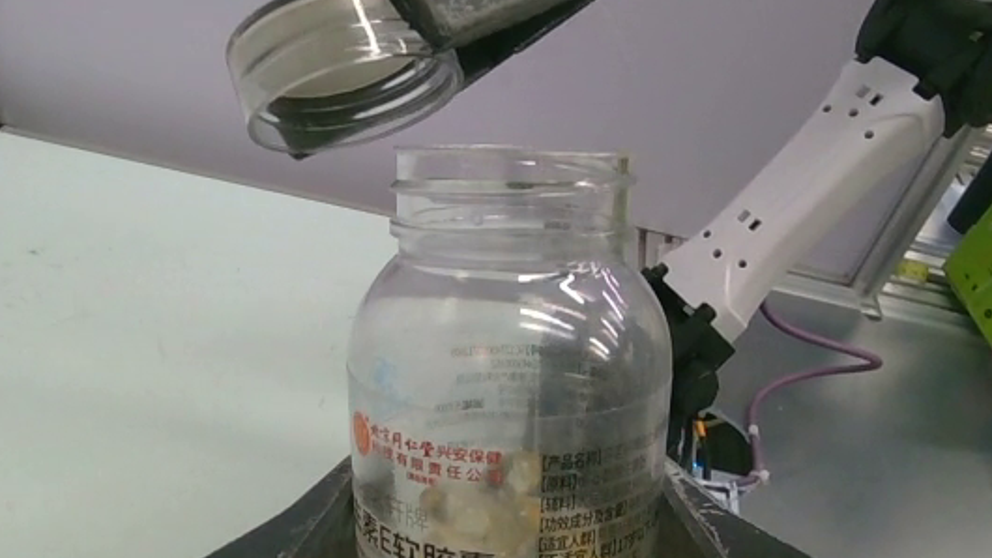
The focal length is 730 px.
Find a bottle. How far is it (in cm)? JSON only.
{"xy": [510, 358], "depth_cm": 10.0}
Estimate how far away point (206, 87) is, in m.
0.770
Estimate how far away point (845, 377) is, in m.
0.716
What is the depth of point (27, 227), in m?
0.673
